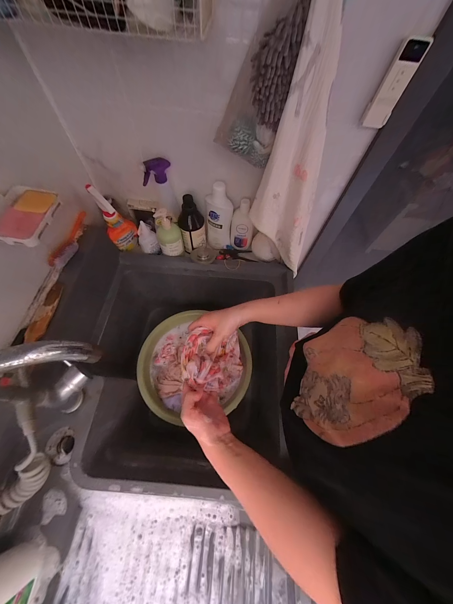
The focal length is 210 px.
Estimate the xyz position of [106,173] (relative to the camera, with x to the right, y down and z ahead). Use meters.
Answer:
(-0.346, -0.372, 0.619)

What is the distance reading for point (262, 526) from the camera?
28.5 cm

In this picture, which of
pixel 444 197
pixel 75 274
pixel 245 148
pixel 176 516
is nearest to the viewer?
pixel 176 516

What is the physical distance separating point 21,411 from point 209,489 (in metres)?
0.344

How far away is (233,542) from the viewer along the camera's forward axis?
377 mm

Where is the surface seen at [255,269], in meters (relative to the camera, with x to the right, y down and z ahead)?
(0.096, -0.106, 0.711)

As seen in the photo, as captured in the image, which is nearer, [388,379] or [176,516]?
[388,379]

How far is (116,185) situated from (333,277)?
5.789ft

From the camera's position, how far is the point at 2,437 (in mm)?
393

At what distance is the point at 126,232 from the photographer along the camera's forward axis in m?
0.674

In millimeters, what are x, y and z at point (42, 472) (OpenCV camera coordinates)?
(-290, 269, 338)

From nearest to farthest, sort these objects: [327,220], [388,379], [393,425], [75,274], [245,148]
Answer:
[393,425], [388,379], [245,148], [75,274], [327,220]

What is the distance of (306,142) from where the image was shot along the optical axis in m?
0.446

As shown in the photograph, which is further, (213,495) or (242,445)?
(213,495)

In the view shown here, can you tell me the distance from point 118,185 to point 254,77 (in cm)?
47.3

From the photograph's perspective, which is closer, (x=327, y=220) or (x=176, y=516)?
(x=176, y=516)

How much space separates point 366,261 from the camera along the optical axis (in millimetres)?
1773

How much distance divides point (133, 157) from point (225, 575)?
0.925 metres

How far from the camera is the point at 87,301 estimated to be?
0.601 meters

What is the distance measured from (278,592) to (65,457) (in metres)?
0.457

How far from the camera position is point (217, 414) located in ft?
1.298

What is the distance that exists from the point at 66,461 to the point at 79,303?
14.13 inches

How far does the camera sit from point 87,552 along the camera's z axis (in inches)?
14.56
